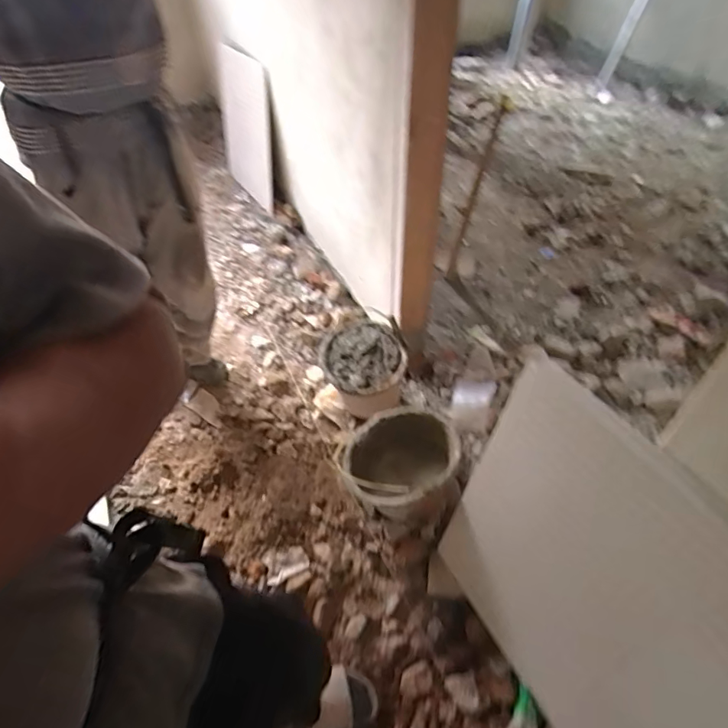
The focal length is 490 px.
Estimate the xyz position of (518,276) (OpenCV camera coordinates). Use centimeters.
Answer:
(62.5, -35.5, 197.0)

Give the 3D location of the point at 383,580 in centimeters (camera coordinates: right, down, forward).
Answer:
(4.7, 52.3, 117.6)

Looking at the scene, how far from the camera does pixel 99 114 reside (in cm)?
103.2

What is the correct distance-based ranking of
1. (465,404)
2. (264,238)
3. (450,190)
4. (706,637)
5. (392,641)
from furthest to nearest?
(450,190) > (264,238) > (465,404) > (392,641) > (706,637)

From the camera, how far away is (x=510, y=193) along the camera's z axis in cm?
236.1

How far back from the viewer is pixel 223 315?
1849 millimetres

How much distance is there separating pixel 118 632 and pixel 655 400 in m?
1.535

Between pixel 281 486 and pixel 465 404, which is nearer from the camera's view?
pixel 281 486

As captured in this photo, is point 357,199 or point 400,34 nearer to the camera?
point 400,34

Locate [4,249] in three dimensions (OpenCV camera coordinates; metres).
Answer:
(-0.133, -0.042, 0.179)

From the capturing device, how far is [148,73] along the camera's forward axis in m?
1.034

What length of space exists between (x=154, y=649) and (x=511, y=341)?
1.526m

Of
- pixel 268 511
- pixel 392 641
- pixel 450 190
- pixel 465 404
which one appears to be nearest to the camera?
pixel 392 641

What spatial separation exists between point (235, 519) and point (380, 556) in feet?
1.295

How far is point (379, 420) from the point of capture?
1233 mm

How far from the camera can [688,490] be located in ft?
2.244

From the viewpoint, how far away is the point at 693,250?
2.051 m

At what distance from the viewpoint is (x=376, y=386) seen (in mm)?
1309

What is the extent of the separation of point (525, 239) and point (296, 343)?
1086mm

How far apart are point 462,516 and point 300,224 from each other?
1.450 metres

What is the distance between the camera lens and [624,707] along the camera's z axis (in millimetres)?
809

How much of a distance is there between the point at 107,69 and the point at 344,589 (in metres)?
1.232

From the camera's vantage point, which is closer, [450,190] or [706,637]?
[706,637]
